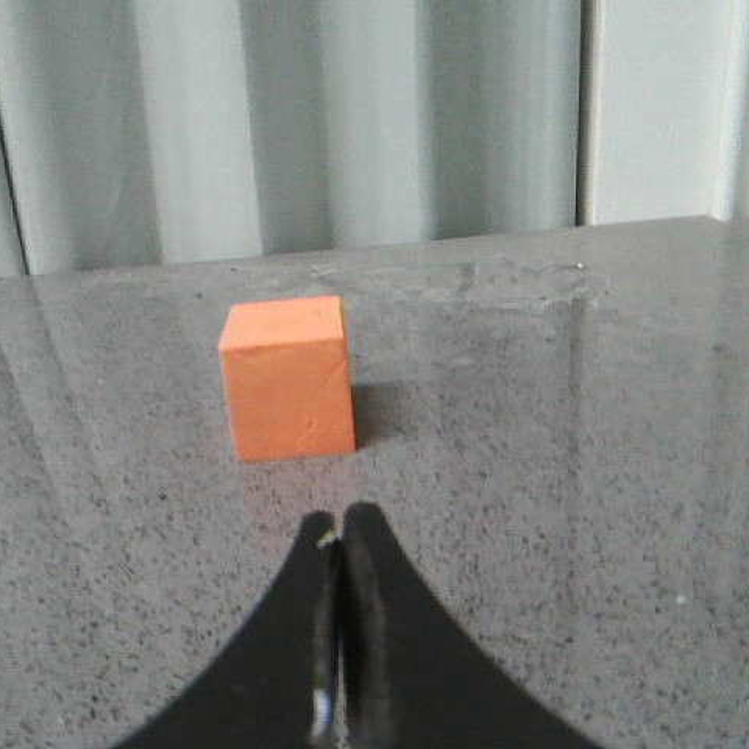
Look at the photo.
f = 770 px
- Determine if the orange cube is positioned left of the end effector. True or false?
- True.
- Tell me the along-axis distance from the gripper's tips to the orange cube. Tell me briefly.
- Looks like 24 cm.
